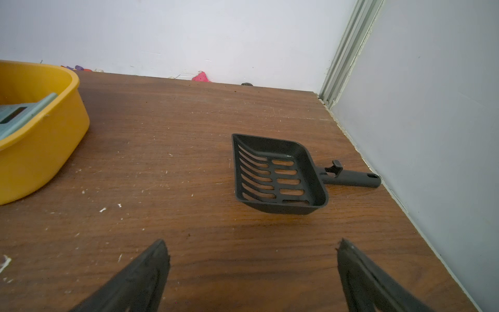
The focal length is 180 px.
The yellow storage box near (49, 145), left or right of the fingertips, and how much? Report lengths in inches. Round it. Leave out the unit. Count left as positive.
+8
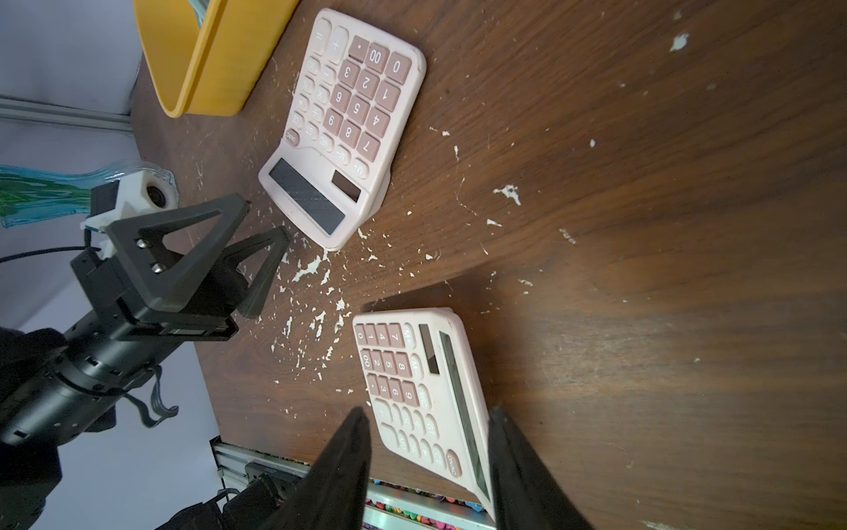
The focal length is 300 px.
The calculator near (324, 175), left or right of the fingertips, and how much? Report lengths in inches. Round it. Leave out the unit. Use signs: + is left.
+3
